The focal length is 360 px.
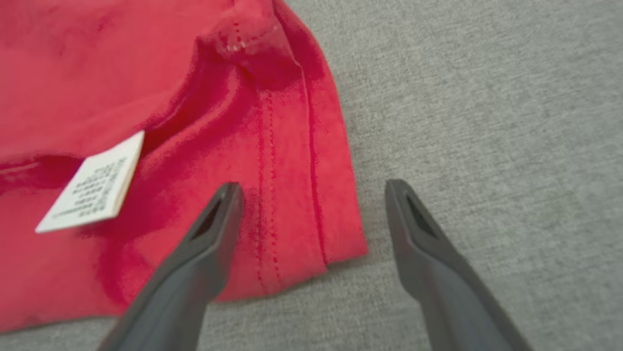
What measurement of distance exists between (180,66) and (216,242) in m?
0.090

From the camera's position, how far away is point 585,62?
0.387ft

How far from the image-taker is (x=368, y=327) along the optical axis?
0.322 ft

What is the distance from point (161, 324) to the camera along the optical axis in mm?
65

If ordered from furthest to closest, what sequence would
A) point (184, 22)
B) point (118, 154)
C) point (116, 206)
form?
1. point (184, 22)
2. point (118, 154)
3. point (116, 206)

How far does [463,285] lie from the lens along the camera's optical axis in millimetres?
72

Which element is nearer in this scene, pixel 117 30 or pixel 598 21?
pixel 598 21

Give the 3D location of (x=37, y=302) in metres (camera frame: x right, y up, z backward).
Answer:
(-0.092, -0.042, -0.115)

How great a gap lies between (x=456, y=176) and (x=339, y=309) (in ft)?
0.174

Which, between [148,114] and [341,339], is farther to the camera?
[148,114]

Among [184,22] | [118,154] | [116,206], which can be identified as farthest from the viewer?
[184,22]

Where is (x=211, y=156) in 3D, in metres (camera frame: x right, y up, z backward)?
(-0.035, 0.007, -0.124)

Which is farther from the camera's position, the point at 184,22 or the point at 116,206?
the point at 184,22

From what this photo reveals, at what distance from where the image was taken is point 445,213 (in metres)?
0.106

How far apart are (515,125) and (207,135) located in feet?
0.331

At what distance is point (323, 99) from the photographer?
0.125 meters

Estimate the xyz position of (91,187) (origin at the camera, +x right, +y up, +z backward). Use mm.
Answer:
(-66, -4, -104)

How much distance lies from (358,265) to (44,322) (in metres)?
0.109

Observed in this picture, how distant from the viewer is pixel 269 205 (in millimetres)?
111

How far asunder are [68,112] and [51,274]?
0.076 meters

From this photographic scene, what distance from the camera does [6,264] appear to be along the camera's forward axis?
126 mm

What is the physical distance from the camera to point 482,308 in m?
0.068

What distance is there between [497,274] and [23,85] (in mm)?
225
